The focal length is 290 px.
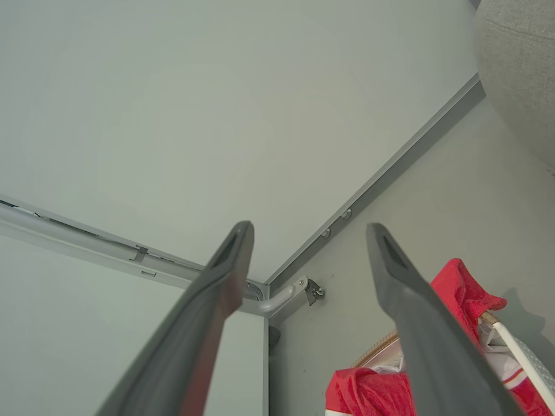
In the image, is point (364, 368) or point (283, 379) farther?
point (283, 379)

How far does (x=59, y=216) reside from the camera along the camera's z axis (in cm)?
74.4

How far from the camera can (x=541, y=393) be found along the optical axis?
227mm

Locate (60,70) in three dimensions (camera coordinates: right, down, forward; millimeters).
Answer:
(-392, -249, 525)

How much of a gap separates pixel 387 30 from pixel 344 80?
12.0 centimetres

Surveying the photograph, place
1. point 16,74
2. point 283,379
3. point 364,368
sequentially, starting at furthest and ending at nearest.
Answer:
point 283,379, point 16,74, point 364,368

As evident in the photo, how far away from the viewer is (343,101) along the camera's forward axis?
609mm

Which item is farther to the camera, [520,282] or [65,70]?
[65,70]

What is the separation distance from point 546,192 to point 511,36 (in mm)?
313

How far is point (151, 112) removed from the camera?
0.596 m

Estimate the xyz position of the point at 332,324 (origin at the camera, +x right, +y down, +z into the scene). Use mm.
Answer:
(145, 302, 722)

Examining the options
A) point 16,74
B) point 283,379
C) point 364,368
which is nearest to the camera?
point 364,368

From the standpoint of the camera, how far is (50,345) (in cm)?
57.4

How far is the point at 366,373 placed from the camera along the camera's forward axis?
0.383 meters

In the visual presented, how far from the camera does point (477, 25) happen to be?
0.977 feet

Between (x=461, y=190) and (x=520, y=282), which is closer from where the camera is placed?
(x=520, y=282)

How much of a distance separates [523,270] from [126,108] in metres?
0.768

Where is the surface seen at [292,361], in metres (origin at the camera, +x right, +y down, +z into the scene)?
(0.044, 0.439, 0.803)

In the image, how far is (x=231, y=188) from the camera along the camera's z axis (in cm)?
73.6

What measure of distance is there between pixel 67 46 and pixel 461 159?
79.9 cm

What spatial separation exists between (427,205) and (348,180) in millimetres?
206

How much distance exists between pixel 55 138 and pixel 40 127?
0.102 ft

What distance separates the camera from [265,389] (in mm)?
734
